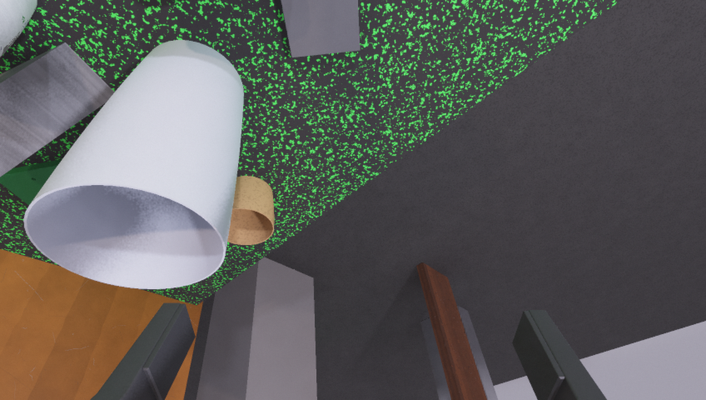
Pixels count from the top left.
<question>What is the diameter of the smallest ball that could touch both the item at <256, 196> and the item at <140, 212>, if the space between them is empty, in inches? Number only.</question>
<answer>3.0</answer>
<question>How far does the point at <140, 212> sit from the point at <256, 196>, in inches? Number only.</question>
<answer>6.3</answer>
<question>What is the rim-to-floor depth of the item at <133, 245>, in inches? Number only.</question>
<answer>8.1</answer>
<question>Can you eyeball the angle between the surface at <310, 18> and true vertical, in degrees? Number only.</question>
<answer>90</answer>
